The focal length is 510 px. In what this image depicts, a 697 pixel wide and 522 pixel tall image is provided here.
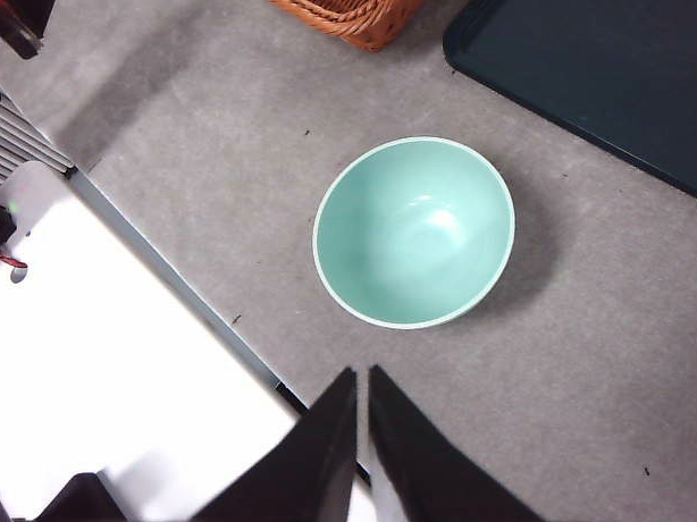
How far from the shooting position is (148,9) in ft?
1.737

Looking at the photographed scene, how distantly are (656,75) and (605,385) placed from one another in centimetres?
20.4

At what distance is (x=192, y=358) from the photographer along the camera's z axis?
1.250 ft

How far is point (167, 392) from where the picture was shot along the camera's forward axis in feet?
1.241

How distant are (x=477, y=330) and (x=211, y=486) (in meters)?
0.203

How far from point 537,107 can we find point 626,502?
0.811ft

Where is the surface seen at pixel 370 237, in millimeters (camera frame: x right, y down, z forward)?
(16, -16, 357)

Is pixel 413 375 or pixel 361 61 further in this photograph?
pixel 361 61

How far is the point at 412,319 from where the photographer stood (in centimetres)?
30.1

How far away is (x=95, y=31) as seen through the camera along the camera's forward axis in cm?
54.5

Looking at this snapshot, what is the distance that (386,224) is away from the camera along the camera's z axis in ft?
1.177

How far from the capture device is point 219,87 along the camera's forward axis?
461 mm

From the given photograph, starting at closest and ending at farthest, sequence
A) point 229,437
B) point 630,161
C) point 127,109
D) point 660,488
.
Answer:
point 660,488, point 630,161, point 229,437, point 127,109

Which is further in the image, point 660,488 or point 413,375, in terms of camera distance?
point 413,375

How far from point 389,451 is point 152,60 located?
513mm

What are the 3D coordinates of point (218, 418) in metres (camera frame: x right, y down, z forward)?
(-0.090, 0.109, 0.358)

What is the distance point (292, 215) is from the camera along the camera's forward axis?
0.394 metres
